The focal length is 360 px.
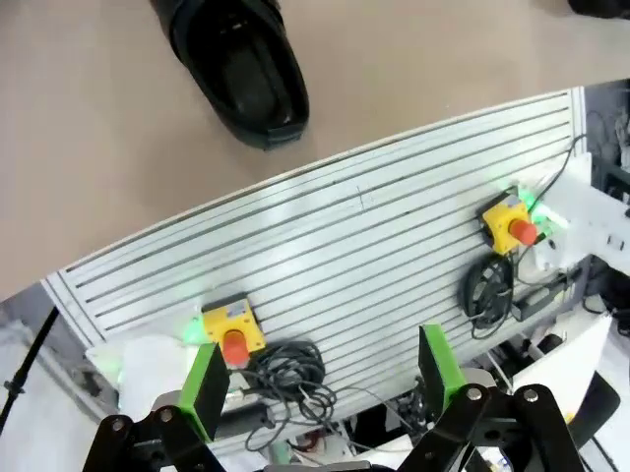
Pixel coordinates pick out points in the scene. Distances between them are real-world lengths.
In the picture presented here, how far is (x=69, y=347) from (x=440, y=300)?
157.4 cm

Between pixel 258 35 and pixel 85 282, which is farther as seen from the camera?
pixel 85 282

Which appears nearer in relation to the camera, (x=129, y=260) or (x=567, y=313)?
(x=129, y=260)

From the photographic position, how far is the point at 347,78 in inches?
12.40

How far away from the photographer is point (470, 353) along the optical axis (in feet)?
2.499

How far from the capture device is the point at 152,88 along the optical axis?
274 millimetres

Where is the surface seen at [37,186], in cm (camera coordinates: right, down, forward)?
(-28.3, -5.8, 27.6)

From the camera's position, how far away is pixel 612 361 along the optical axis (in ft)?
5.824

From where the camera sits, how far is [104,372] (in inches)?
20.85

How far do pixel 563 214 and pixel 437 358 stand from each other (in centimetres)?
59.7

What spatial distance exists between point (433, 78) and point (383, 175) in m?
0.199

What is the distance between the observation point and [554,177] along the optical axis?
1.922 feet

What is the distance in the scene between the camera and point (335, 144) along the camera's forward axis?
0.341 m

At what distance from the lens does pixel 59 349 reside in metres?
1.300

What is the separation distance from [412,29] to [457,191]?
31.8 cm

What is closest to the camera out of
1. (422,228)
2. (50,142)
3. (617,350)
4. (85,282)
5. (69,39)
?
(69,39)

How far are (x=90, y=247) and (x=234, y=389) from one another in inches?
14.36

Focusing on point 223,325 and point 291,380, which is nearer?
point 223,325

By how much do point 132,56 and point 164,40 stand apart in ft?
0.106

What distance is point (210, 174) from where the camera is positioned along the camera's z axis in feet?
1.062

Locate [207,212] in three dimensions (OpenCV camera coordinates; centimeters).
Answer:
(-15.5, -4.3, 47.7)

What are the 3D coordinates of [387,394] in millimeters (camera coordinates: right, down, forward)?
(153, 341, 751)

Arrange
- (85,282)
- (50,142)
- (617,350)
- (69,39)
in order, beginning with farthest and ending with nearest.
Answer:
1. (617,350)
2. (85,282)
3. (50,142)
4. (69,39)
